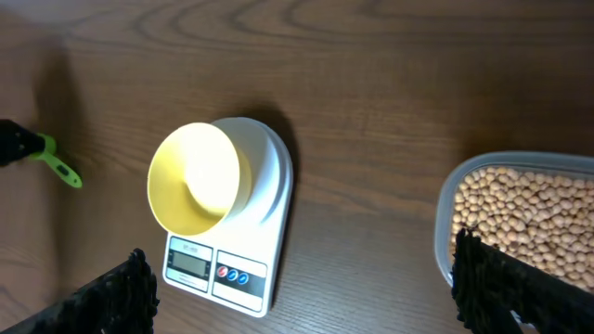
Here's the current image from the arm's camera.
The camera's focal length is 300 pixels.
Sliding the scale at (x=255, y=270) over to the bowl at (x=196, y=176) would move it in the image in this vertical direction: up.
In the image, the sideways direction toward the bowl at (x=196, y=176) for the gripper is left.
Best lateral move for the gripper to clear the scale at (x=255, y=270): right.
